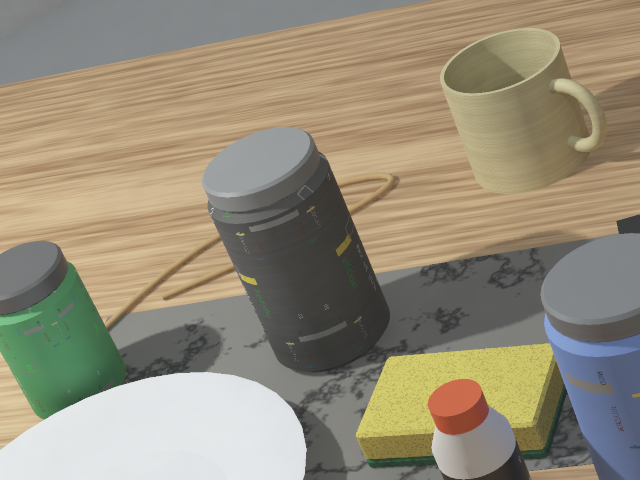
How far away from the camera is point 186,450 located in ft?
3.758

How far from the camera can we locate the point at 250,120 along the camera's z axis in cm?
151.4

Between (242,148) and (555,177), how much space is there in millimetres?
246

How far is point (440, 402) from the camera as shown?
94.3 centimetres

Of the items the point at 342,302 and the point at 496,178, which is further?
the point at 496,178

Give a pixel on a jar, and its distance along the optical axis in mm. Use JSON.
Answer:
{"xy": [296, 249], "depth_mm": 1114}

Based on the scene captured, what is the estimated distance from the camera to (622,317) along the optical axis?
0.874 metres

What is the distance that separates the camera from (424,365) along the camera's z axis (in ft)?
3.578

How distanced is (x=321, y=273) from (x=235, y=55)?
1.795 ft

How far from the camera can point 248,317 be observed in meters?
1.258

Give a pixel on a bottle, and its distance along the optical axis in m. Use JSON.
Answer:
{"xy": [472, 436], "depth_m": 0.937}

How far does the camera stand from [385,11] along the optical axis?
159.8cm

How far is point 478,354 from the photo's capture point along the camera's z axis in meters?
1.080

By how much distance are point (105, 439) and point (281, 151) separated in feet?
0.749

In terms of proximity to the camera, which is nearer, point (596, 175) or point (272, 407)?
point (272, 407)

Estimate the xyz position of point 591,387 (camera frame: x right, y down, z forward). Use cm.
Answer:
(13.8, 7.5, 90.3)

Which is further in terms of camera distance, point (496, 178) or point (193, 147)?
point (193, 147)

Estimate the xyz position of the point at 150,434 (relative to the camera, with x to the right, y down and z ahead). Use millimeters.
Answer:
(-111, 128, 1168)

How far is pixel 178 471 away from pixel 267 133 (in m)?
0.224
